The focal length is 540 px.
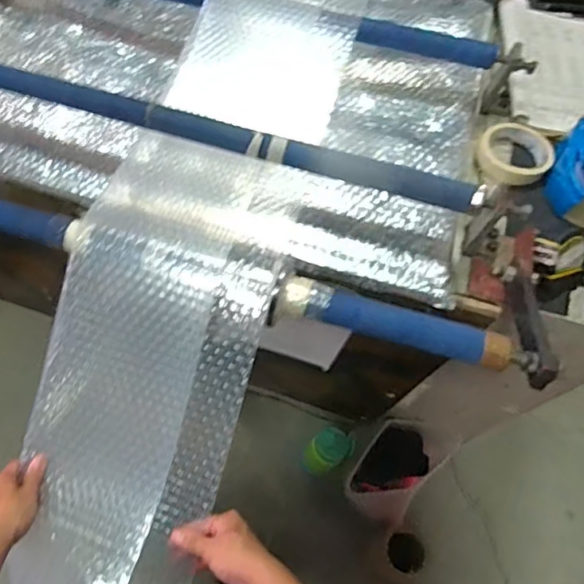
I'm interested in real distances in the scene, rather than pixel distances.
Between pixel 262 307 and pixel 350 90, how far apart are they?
448mm

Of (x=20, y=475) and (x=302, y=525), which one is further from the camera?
(x=302, y=525)

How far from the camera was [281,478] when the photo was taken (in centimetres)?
131.5

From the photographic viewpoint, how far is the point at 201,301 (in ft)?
1.853

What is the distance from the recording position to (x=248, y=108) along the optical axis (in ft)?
2.361

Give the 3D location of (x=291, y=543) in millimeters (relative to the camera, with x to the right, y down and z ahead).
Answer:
(-19, 561, 1281)

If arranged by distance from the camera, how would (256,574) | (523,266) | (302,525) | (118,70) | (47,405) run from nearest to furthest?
(256,574), (47,405), (523,266), (118,70), (302,525)

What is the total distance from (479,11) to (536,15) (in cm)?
8.7

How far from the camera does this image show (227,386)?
1.893ft

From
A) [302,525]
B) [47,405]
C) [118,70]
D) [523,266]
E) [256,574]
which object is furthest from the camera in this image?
[302,525]

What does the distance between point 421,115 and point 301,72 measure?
0.653ft

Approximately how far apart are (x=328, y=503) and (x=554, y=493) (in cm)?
57.8

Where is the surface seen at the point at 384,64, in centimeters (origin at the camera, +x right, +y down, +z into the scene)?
(14.2, -37.4, 88.7)

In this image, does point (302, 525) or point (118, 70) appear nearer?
point (118, 70)

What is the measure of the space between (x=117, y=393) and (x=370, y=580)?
874mm

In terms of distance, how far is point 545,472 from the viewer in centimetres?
151.3

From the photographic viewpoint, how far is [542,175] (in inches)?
31.37

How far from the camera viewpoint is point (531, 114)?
85.8cm

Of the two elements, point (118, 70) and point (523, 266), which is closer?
point (523, 266)

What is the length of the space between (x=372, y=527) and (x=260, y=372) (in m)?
0.399

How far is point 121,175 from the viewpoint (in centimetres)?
62.1

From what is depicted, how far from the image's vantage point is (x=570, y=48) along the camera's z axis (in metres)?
0.908

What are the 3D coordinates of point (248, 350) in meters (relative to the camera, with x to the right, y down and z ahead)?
(-0.050, 0.059, 0.565)
